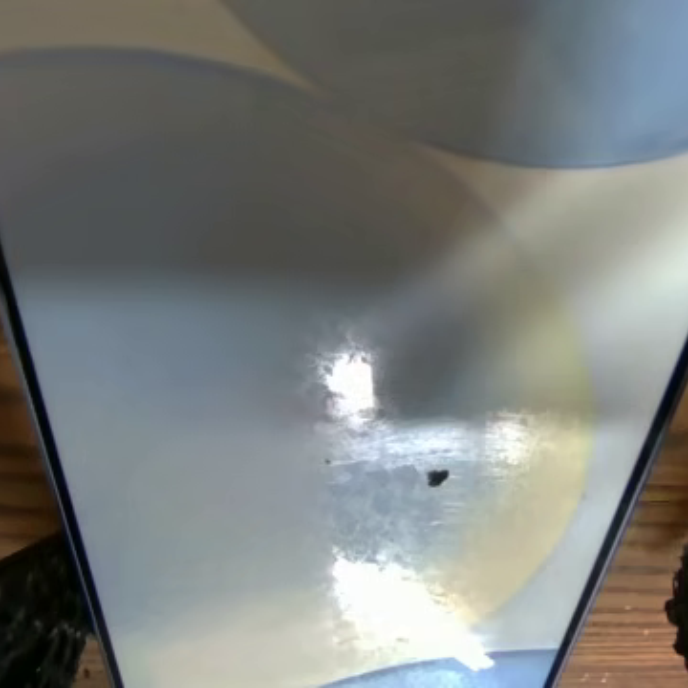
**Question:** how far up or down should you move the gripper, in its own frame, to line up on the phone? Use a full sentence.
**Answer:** To bring the jaws onto the phone vertically in the wrist view, the gripper should travel 5.5cm up.

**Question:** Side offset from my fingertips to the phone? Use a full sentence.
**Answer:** Measured sideways from the fingers, the position of the phone is 0.2cm left.

